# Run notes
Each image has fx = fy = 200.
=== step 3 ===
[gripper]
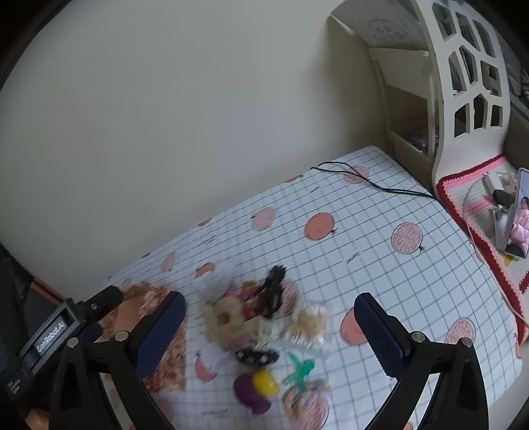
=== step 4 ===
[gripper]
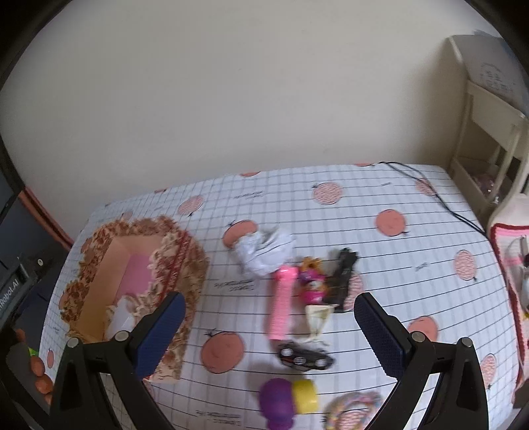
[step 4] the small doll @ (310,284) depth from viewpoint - 27 cm
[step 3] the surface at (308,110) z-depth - 45 cm
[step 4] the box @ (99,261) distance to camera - 31 cm
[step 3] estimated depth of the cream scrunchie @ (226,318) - 37 cm
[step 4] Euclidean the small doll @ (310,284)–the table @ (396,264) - 15 cm
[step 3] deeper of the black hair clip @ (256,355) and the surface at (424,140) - The surface at (424,140)
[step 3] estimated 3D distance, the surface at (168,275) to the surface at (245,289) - 30 cm
